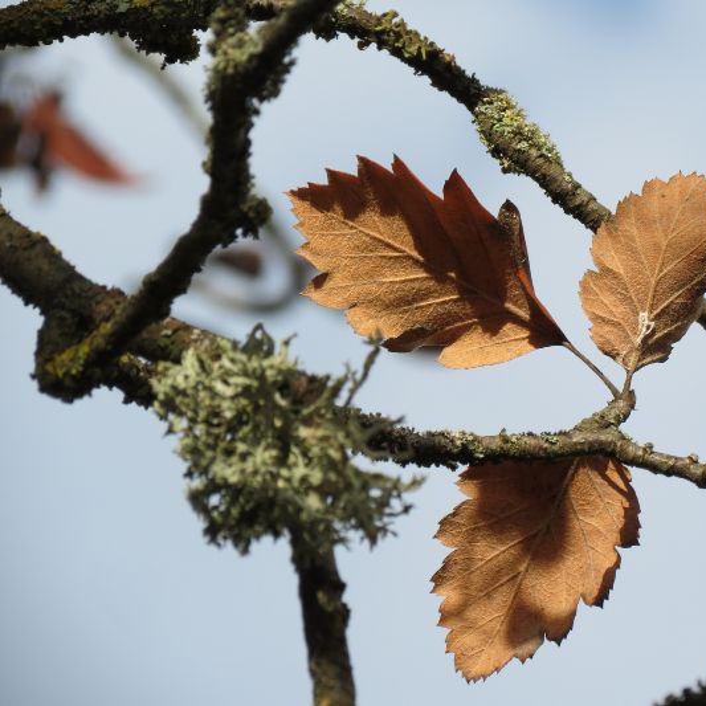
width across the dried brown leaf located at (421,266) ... 3.2 centimetres
